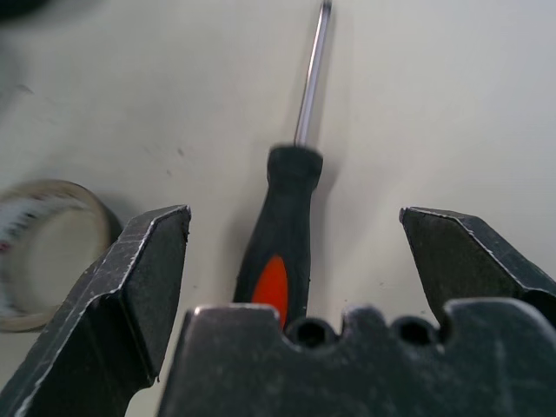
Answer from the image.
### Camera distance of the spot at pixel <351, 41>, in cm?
16.8 cm

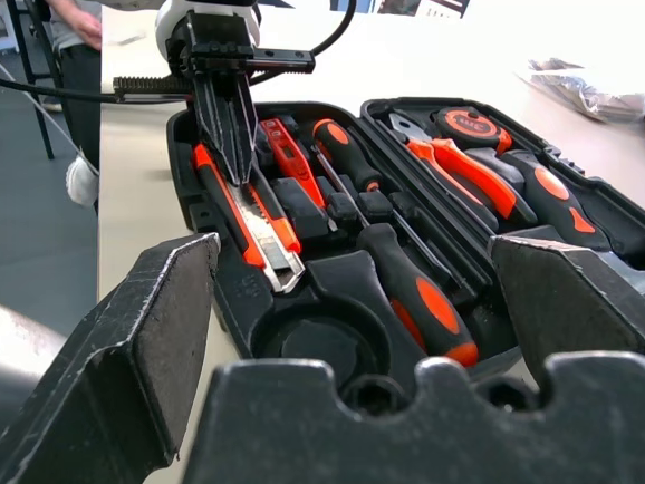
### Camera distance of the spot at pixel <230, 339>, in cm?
19.7 cm

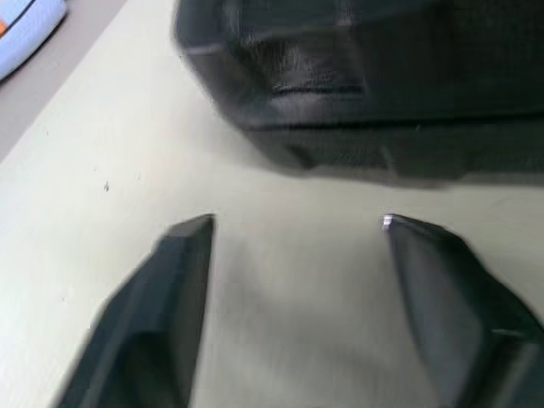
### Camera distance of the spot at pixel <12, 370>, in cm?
13.1 cm

